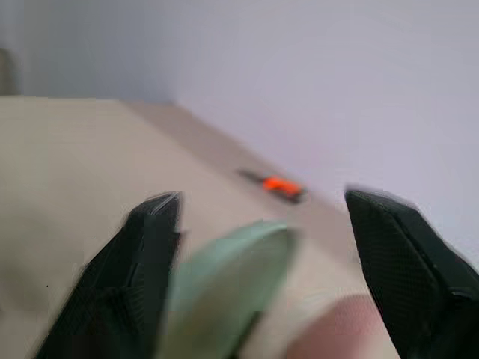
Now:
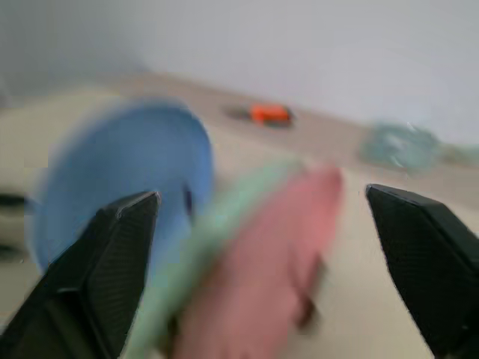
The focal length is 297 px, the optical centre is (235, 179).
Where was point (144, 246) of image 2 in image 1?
on the gripper
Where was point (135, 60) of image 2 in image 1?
[165, 92]
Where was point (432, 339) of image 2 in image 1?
on the gripper
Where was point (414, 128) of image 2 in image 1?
hidden
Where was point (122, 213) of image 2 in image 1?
on the gripper
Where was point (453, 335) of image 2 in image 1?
on the gripper
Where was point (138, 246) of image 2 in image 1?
on the gripper
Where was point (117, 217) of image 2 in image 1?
on the gripper
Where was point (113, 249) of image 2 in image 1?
on the gripper
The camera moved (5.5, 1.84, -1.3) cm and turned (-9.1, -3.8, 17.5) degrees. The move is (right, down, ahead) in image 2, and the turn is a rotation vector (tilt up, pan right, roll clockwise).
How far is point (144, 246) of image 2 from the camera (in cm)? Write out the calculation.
Same point in image 1: it moves with the camera, so can't triangulate
Estimated depth ~ 8.7 cm
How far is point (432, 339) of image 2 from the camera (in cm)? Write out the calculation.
Same point in image 1: it moves with the camera, so can't triangulate
Estimated depth ~ 7.0 cm
